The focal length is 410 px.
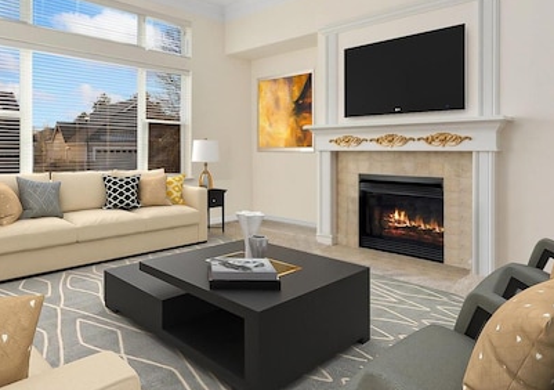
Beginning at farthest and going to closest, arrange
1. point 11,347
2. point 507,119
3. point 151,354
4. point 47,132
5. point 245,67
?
point 245,67 → point 47,132 → point 507,119 → point 151,354 → point 11,347

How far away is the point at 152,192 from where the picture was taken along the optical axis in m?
4.43

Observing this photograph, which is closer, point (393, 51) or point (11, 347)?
point (11, 347)

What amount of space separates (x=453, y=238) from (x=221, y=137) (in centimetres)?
332

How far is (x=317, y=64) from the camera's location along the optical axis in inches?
206

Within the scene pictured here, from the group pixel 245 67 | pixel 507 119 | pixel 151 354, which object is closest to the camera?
pixel 151 354

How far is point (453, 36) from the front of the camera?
393cm

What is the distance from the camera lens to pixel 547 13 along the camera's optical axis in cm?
347

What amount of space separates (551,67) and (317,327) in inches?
118

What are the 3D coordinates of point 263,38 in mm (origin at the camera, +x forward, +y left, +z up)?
(5397, 197, 2097)

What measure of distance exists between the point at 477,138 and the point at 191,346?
10.0 feet

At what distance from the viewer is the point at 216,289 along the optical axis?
2.00 meters

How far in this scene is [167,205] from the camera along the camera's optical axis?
452 centimetres

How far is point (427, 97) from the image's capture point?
4126 mm

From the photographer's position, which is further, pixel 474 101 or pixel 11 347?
pixel 474 101

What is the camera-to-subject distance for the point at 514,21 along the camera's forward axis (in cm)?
364

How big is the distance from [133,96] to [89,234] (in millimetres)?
2220

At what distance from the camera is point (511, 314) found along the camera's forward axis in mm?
1013

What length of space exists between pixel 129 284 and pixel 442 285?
2446 mm

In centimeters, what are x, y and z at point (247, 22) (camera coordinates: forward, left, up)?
(557, 41, 239)

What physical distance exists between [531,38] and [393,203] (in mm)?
1944

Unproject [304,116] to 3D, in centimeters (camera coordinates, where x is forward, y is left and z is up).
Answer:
(570, -36, 109)

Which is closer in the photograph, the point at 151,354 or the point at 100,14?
the point at 151,354
